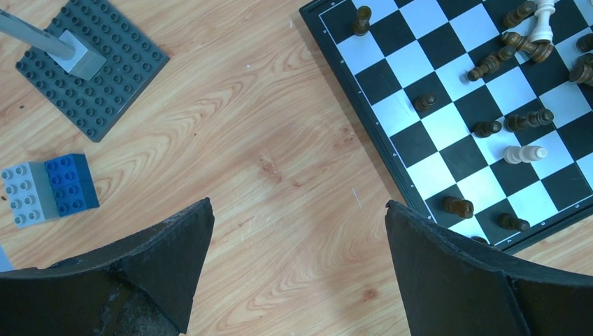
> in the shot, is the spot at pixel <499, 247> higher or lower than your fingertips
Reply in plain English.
In the shot, the spot at pixel <499, 247> appears lower than the fingertips.
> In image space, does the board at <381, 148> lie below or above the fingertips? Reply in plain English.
In the picture, the board at <381, 148> is above the fingertips.
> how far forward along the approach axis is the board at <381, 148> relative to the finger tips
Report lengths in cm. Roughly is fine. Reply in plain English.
For the fingertips to be even with the board at <381, 148>, the arm must advance 13cm.
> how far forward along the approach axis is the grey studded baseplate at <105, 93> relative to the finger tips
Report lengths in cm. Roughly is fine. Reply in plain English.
For the fingertips to be even with the grey studded baseplate at <105, 93>, the arm must advance 20cm.
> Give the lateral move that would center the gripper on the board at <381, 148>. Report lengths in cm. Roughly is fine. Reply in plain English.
The lateral offset of the board at <381, 148> from the gripper fingertips is 8cm right.
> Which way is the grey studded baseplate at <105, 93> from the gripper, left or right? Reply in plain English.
The grey studded baseplate at <105, 93> is positioned to the gripper's left.
